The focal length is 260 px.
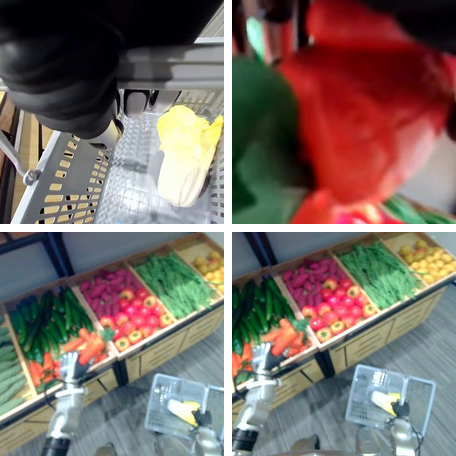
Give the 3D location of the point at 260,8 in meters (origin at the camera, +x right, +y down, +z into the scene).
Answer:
(-0.032, -0.040, 0.098)

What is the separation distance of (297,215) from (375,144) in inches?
1.58

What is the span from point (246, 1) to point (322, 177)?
2.66 inches

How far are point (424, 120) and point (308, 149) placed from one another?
0.125 ft

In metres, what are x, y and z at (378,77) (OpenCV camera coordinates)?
(0.009, -0.009, 0.074)

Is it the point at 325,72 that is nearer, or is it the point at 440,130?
the point at 325,72

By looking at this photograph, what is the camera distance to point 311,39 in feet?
0.258

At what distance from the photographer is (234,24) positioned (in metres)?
0.092

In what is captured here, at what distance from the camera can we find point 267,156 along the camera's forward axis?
0.213ft

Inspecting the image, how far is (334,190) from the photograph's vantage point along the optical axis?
0.079 metres

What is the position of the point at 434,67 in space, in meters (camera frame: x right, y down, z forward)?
(0.027, -0.013, 0.085)

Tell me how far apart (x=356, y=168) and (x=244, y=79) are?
40 mm

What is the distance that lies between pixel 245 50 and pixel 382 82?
0.058m

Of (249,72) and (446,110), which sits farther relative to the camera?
(446,110)

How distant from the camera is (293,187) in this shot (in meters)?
0.071

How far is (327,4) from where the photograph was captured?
7.2 centimetres

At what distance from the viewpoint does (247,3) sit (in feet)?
0.305

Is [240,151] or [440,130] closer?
[240,151]

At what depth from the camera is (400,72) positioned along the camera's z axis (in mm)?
77

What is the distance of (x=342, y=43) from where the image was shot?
0.073m
